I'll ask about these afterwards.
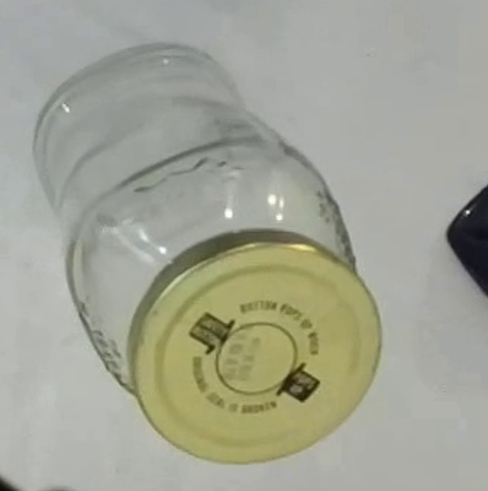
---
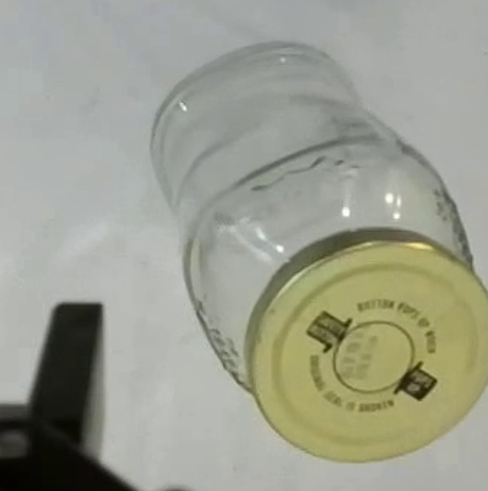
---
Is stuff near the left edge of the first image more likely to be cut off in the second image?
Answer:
no
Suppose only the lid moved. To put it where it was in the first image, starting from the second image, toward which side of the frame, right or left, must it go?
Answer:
left
